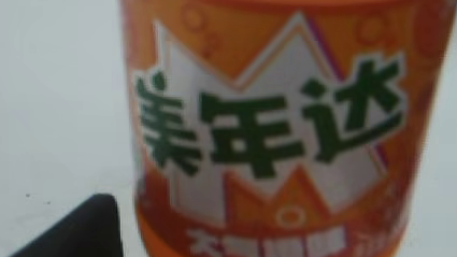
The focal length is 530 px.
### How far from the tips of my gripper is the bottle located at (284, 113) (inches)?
2.2 inches

